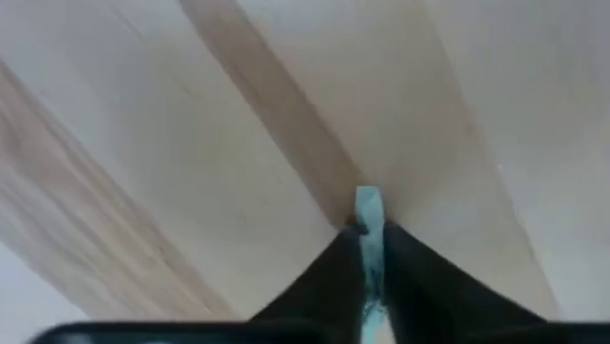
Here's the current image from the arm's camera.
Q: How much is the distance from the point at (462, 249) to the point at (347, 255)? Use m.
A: 0.039 meters
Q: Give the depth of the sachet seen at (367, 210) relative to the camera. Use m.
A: 0.099 meters
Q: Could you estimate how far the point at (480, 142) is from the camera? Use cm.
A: 9.0 centimeters
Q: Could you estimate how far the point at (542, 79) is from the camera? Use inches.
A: 3.2 inches
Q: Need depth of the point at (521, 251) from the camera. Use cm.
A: 10.3 centimeters
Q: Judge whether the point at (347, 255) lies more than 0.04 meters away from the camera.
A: yes
